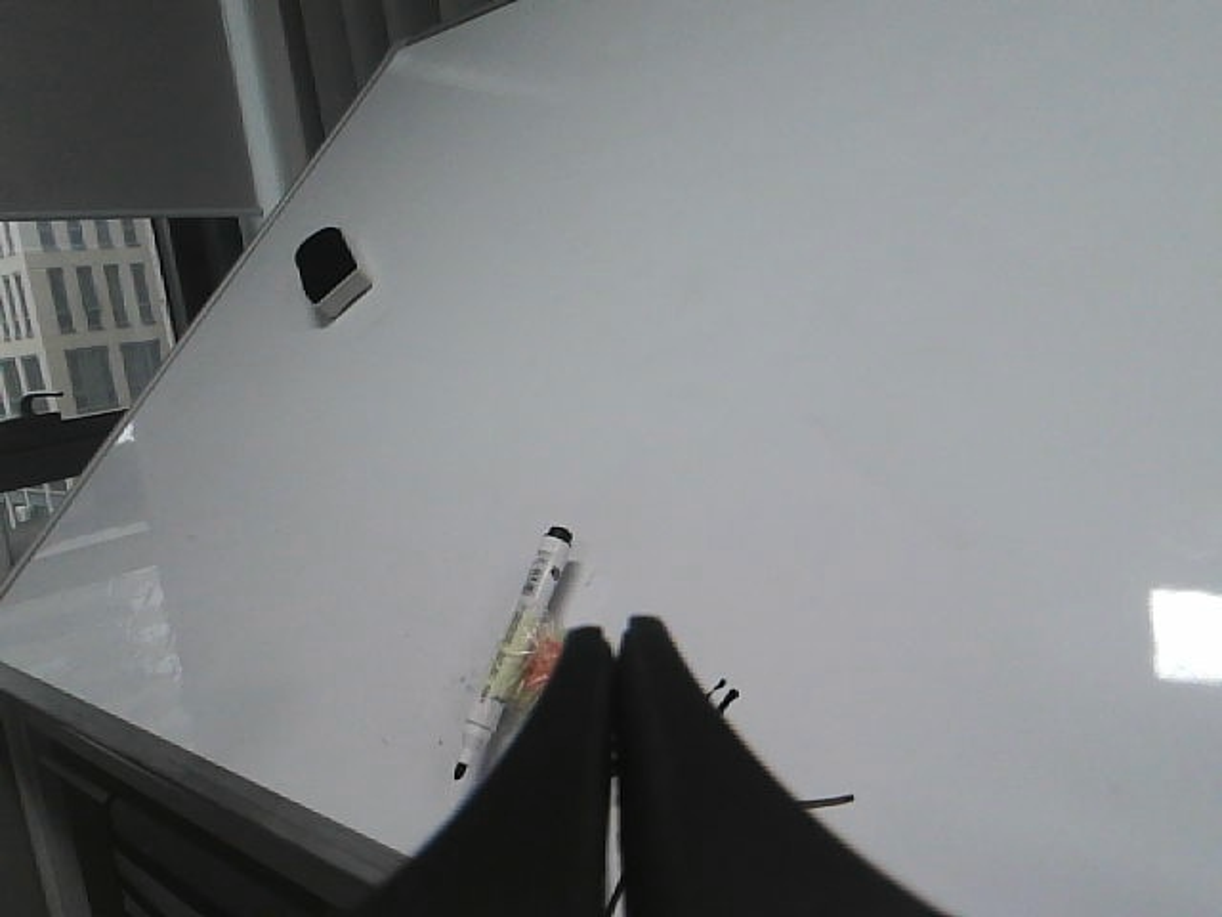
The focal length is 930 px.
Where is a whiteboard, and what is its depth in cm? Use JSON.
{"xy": [816, 304], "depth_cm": 50.7}
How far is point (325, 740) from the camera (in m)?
0.52
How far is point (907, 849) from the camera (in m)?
0.33
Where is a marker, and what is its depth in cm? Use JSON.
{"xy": [548, 562], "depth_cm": 47.4}
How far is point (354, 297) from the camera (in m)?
0.82
